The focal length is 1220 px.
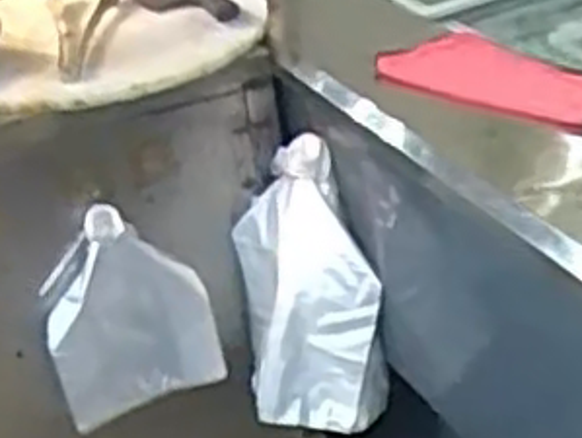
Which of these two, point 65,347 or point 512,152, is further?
point 65,347

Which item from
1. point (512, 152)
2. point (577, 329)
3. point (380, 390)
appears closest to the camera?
point (512, 152)

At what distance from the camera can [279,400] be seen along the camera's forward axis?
1520mm

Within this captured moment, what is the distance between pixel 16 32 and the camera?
5.263ft

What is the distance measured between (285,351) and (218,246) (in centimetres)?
19.7

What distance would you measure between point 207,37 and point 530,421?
623 millimetres

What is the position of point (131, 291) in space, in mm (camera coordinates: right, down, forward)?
(-191, 88, 1509)

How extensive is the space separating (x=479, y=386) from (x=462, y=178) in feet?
1.410

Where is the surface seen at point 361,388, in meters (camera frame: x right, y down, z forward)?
(0.085, 0.207, 1.486)

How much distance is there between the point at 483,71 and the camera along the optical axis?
4.555 ft

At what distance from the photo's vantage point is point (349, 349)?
1485 mm

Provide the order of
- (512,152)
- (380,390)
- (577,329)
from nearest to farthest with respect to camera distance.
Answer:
(512,152) → (577,329) → (380,390)

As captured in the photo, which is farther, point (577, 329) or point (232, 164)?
point (232, 164)

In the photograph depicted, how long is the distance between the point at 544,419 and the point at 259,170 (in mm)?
477

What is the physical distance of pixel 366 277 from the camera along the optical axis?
57.90 inches

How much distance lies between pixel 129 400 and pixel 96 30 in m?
0.466

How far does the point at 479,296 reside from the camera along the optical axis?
4.787 ft

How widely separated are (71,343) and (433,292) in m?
0.444

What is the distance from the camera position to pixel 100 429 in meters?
1.559

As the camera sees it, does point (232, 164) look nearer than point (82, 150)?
No

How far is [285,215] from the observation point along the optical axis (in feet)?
4.906

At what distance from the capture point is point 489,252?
4.611 feet

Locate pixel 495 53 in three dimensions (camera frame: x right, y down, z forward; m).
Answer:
(0.233, -0.189, 1.386)
